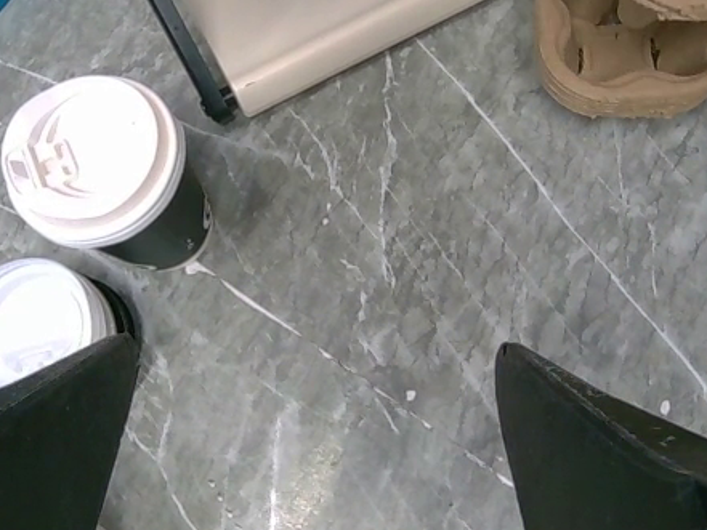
Is the point at (x=34, y=284) less than 76 cm from the camera?
=> yes
From where this photo was taken, how far away is the point at (x=193, y=375)?
=> 38.4 cm
Estimate the camera's range to the point at (x=230, y=24).
=> 41.4 cm
How far back from the lens is the point at (x=624, y=170)?
=> 39.4 cm
What's the distance to the point at (x=347, y=429) from the camera position?
=> 36.7 cm
How far from the camera would you say the point at (x=611, y=359) is?
=> 36.4 cm
